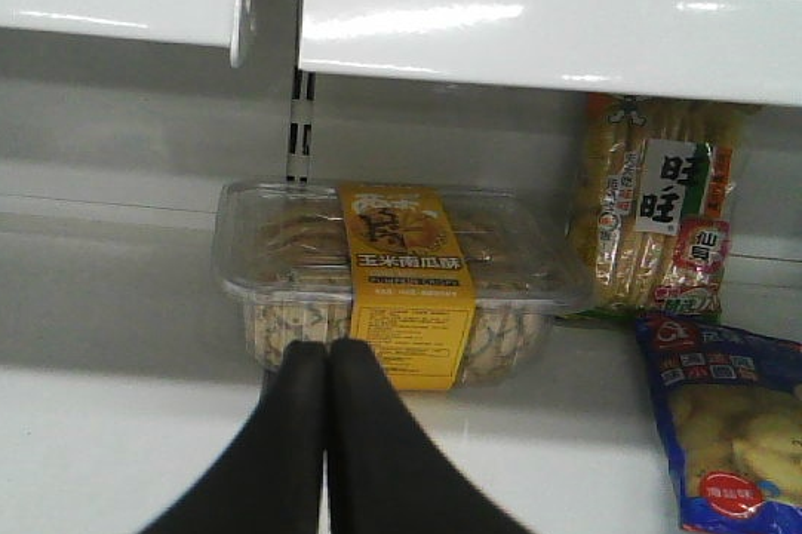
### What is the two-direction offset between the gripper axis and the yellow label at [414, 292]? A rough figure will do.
5 cm right, 13 cm down

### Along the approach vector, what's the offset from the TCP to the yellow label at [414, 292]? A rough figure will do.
29 cm

